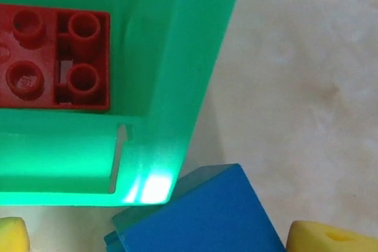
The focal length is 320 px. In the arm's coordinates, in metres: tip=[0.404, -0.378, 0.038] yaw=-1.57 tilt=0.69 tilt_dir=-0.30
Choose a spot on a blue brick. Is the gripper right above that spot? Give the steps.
Blue brick: pixel (197, 243)
Spot straight below the gripper: (157, 236)
Offset right in the image ≈ 0.008 m
Offset up in the image ≈ 0.000 m
Image right, in the arm's axes = (cos(yaw), sin(yaw)) = (cos(-1.57), sin(-1.57)) = (0.001, -1.000)
Image up, in the arm's axes = (-sin(yaw), cos(yaw)) = (1.000, 0.001)
Move = offset right * image right + offset up * image up = 0.008 * (0.001, -1.000) + 0.000 * (1.000, 0.001) = (0.000, -0.008) m
Target = tip + move = (0.404, -0.378) + (0.000, -0.008) = (0.404, -0.386) m
Distance to move = sqrt(0.000^2 + (-0.008)^2) = 0.008 m
Lined up (within 0.02 m)? 0.008 < 0.02, so yes
